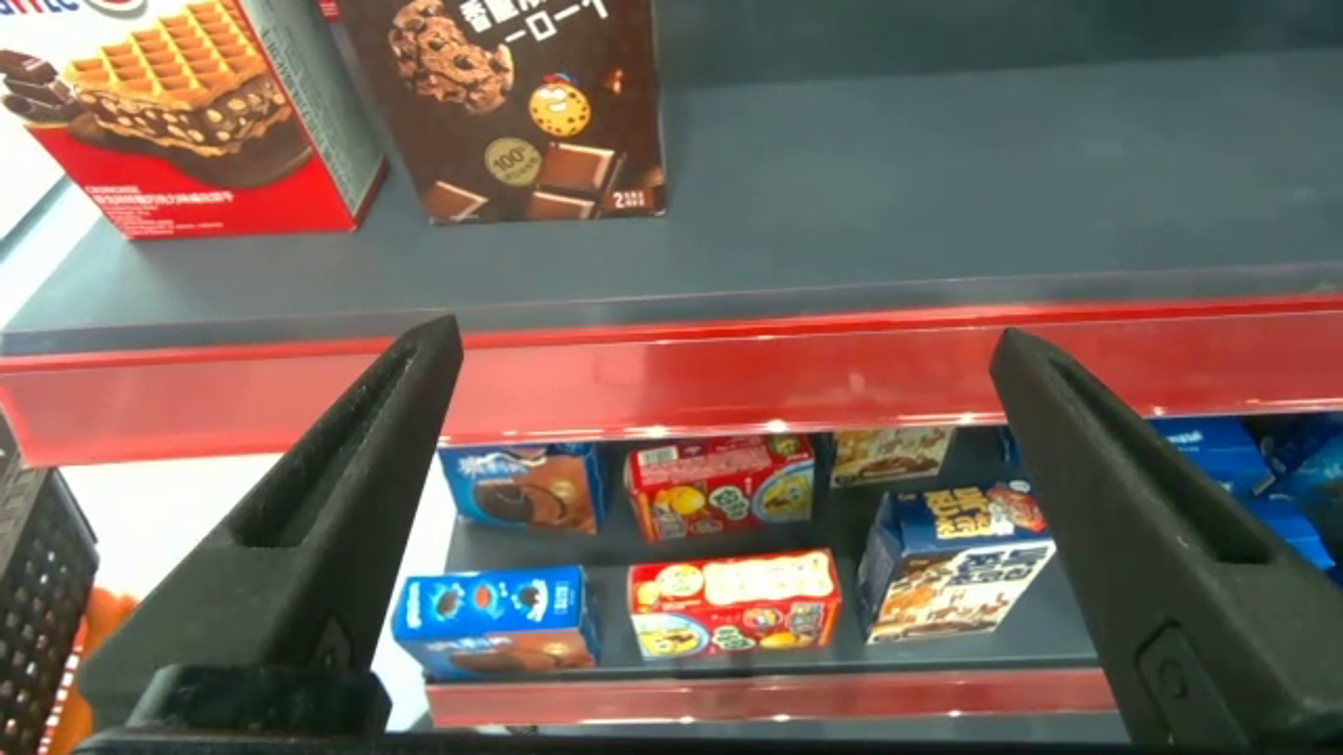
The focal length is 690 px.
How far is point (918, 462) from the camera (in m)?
0.575
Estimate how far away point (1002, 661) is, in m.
0.484
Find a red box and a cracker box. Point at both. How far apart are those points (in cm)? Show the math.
Red box: at (710, 485), depth ≈ 52.5 cm
Cracker box: at (758, 600), depth ≈ 45.8 cm
Offset across the image ≈ 7.4 cm
Depth offset = 52.5 - 45.8 = 6.7 cm
Straight-line distance = √(offset across the image² + depth offset²) = √(7.4² + 6.7²) = 10.0 cm
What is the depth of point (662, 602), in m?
0.461
